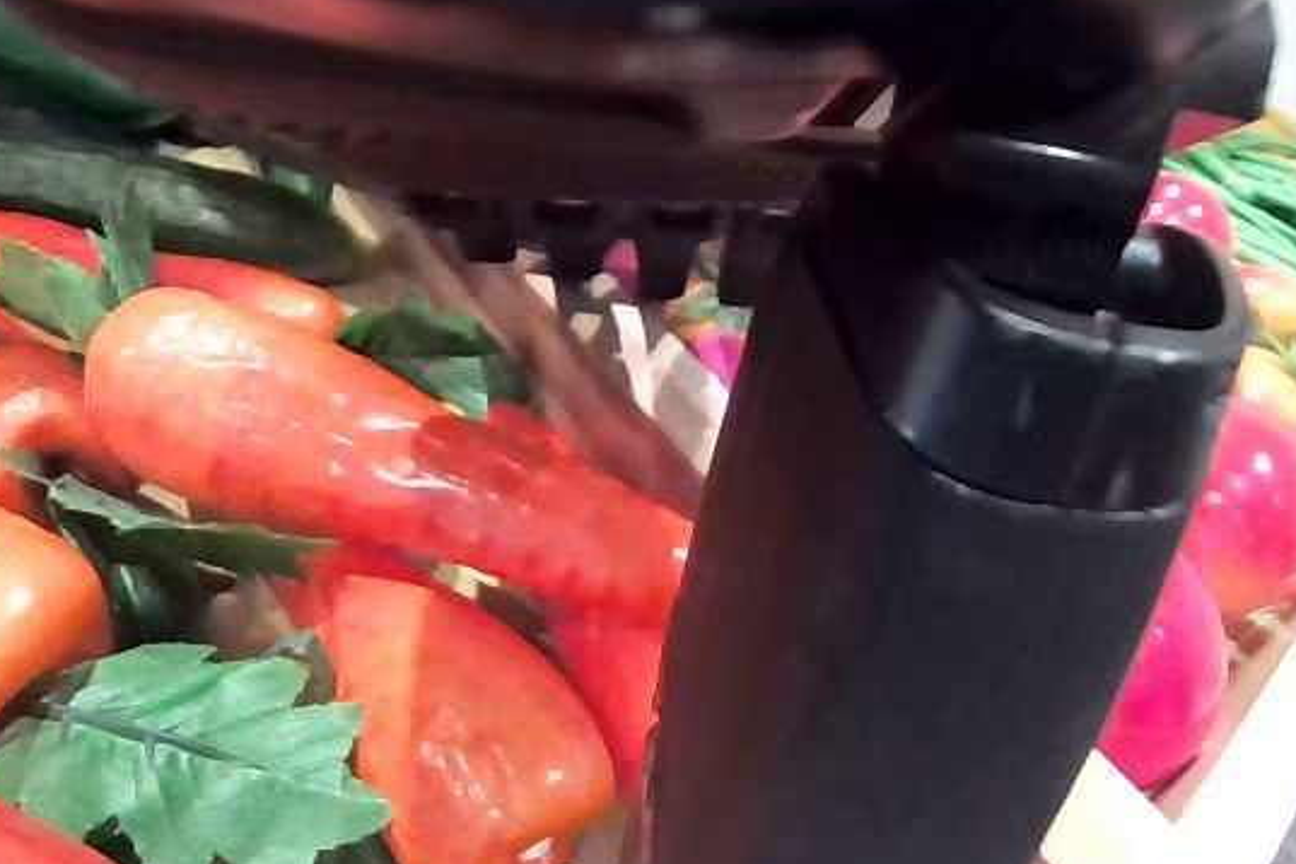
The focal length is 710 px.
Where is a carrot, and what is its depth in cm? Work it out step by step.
Position in the image: (244, 413)
Endpoints: (357, 539), (411, 389)
Size in pixels = √((411 − 357)² + (539 − 389)²) = 159 px
Physical size ≈ 3.3 cm
Depth = focal length × physical size ÷ size in pixels = 710 × 3.3 ÷ 159 = 14.7 cm
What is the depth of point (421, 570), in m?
0.15
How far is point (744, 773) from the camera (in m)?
0.06
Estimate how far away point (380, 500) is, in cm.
14.8
